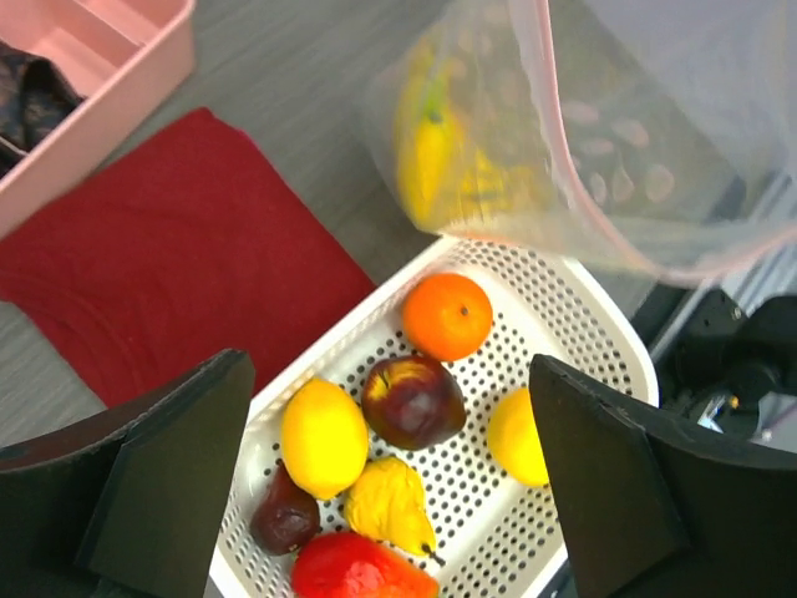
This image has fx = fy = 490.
State whether the orange appears left or right of the gripper. Tell me briefly. From what I can see, right.
Tell me the along-axis distance from the gripper's tips to the orange. A rough figure will do. Tell me briefly. 6 inches forward.
